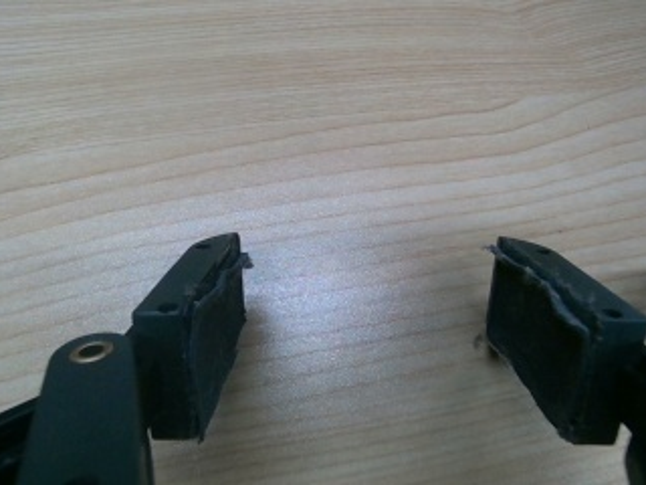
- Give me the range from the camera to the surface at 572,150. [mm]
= 138
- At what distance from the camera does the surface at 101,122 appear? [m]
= 0.142
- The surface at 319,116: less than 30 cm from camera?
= Yes.
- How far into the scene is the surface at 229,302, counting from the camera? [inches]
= 3.3
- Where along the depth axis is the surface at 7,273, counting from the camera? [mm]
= 115
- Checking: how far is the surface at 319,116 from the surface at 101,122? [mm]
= 71
